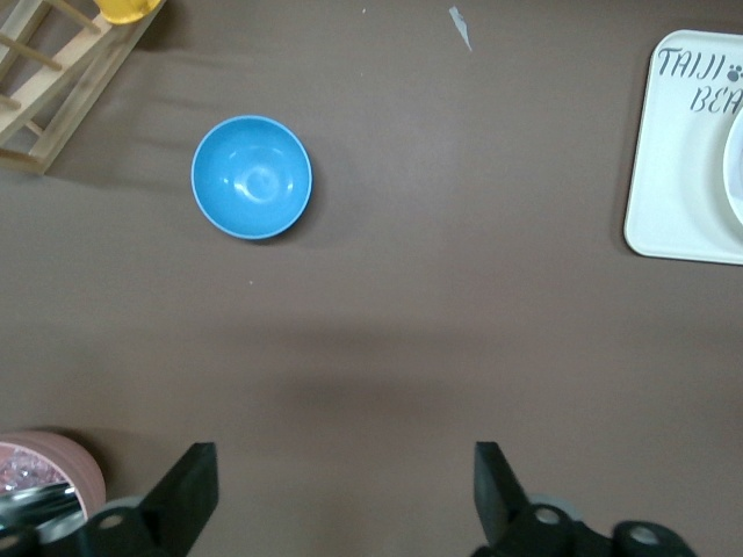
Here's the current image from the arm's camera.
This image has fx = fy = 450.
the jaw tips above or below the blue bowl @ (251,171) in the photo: below
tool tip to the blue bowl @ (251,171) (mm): 437
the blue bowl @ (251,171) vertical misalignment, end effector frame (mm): 163 up
